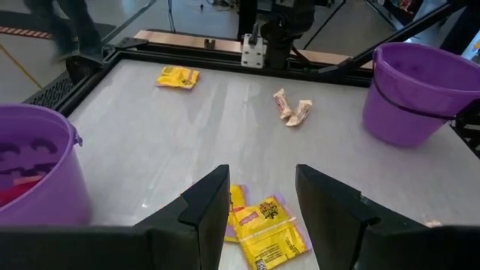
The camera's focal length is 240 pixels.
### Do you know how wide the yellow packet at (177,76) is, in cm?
7.8

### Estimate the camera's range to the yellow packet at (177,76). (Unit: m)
0.510

